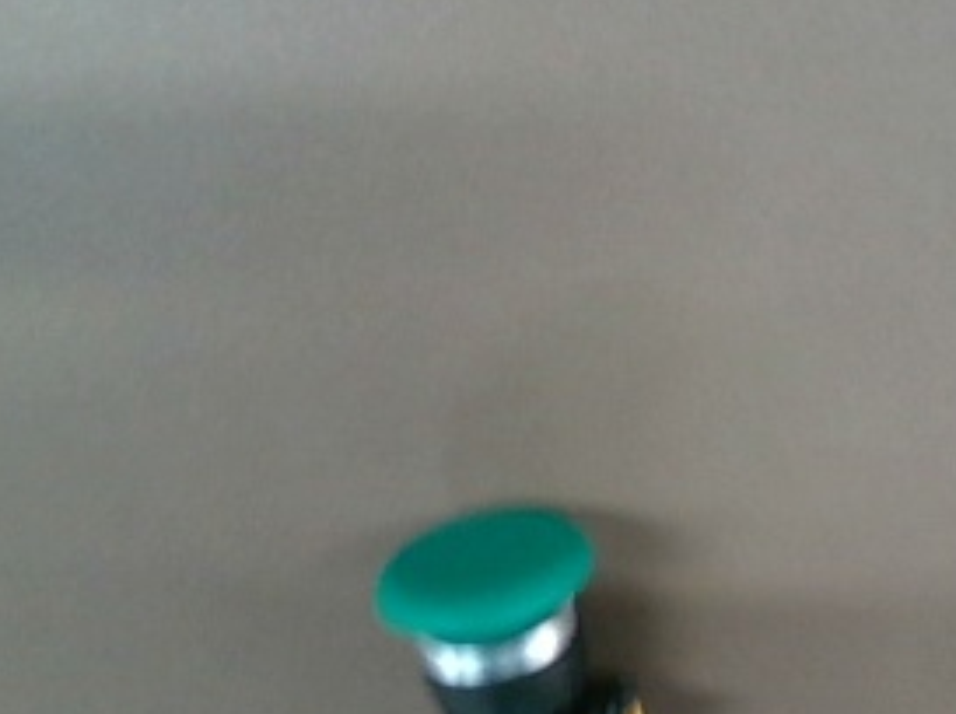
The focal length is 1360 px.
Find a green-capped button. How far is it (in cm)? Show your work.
Position in the image: (478, 579)
Edges: (389, 625), (580, 529)
Apparent size = √((580 − 389)² + (625 − 529)²) = 214 px
Physical size ≈ 3.8 cm
Depth = focal length × physical size / apparent size = 1360 × 3.8 / 214 = 24.1 cm
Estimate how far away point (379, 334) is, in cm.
24.2
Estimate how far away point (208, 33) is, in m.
0.227
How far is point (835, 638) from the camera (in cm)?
25.4
